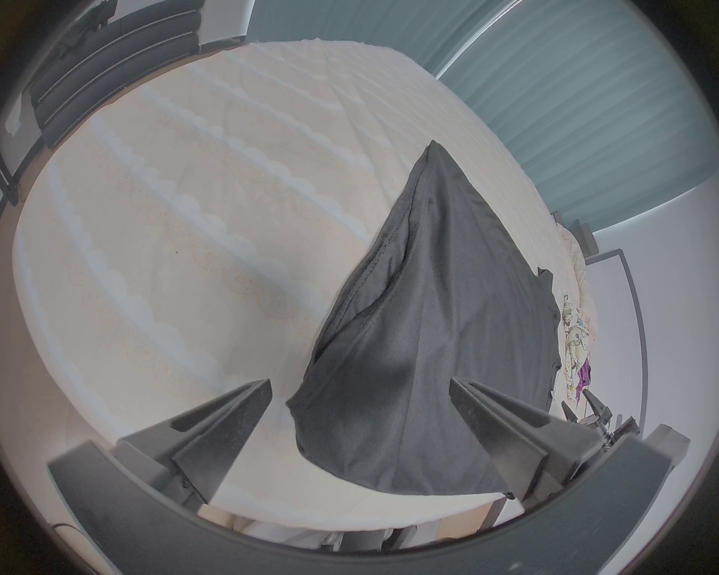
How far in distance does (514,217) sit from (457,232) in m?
0.34

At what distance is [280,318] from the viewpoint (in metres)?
0.12

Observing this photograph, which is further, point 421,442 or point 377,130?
point 377,130

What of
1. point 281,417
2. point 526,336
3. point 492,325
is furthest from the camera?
point 526,336

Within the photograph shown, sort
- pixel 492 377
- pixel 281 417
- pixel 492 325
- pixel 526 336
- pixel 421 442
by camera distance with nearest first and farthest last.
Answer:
pixel 281 417 < pixel 421 442 < pixel 492 377 < pixel 492 325 < pixel 526 336

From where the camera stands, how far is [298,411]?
0.11m

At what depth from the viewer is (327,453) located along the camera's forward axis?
4.21 inches

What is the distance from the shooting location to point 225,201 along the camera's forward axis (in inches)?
4.92

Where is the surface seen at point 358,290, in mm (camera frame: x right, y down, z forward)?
(-1, 2, 149)

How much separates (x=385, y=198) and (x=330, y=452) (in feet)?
0.76

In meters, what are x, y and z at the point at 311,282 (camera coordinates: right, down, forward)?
(-0.035, -0.004, 0.141)

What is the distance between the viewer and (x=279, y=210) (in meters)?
0.14

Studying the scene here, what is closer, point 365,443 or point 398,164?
point 365,443

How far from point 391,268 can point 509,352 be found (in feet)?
0.78

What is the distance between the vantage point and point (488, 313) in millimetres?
227

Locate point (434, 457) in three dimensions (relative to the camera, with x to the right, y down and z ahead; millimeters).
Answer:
(71, 159, 138)

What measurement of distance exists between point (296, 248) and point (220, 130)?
0.513 feet

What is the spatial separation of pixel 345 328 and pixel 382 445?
0.10m

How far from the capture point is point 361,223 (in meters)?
0.17

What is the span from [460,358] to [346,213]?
184mm

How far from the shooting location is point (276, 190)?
0.15 m

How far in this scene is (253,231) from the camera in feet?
0.43
